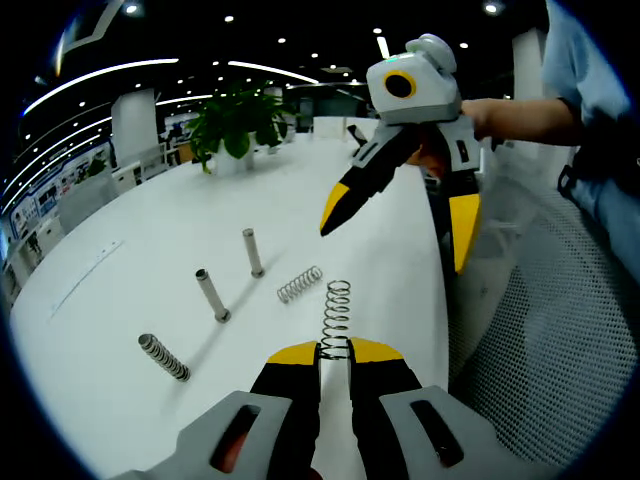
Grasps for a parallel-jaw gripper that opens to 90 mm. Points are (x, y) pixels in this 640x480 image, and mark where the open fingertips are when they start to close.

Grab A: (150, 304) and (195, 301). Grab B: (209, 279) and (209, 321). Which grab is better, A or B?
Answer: B

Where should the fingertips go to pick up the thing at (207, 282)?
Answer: [[190, 300], [237, 294]]

